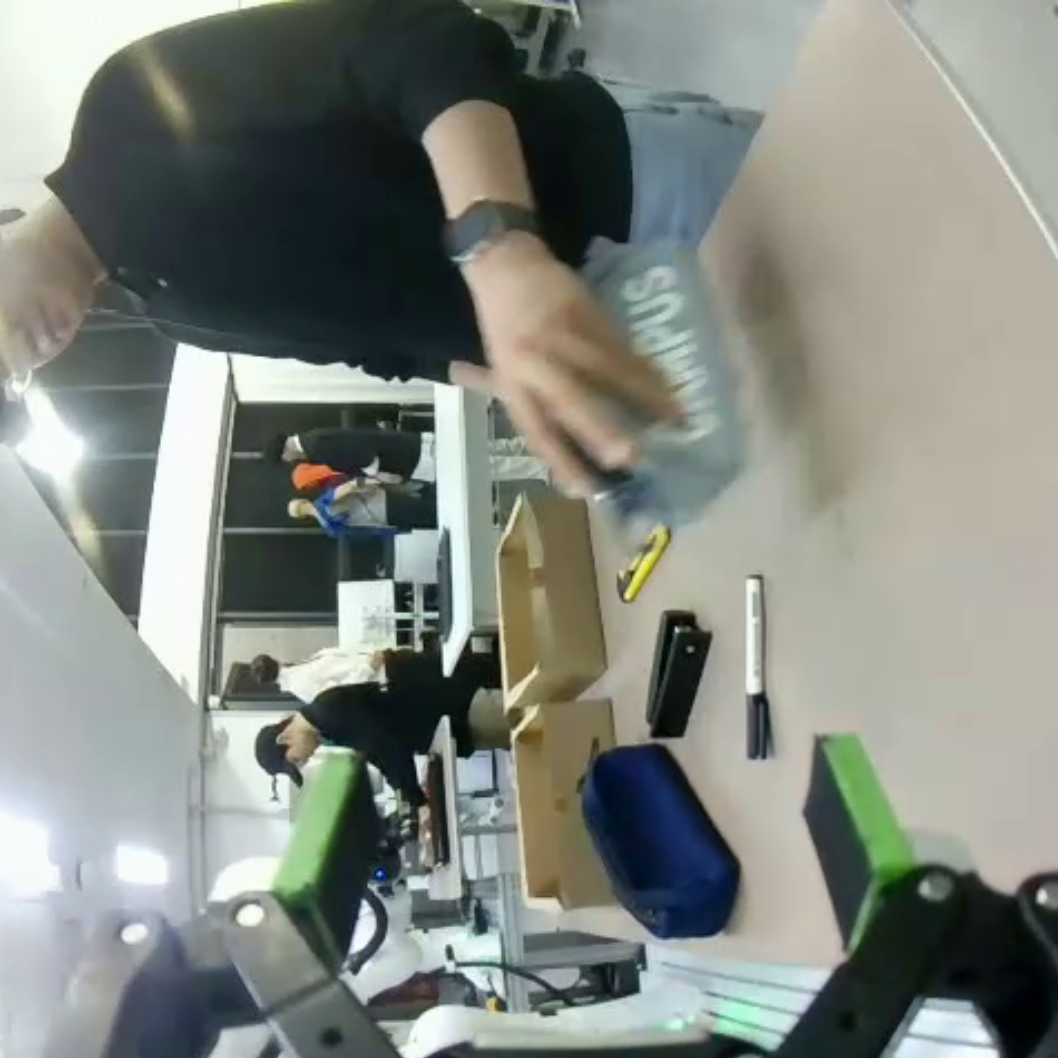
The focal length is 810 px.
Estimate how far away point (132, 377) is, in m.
5.237
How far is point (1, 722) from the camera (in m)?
2.367
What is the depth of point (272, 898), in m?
0.098
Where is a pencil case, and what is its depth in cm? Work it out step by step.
Position in the image: (660, 836)
Opposite edges: (605, 876), (708, 813)
Size in pixels = sqrt((708 - 605)^2 + (876 - 813)^2) = 121 px
Physical size: about 10.3 cm
Distance from the camera = focal length * physical size / size in pixels = 810 * 10.3 / 121 = 69.0 cm
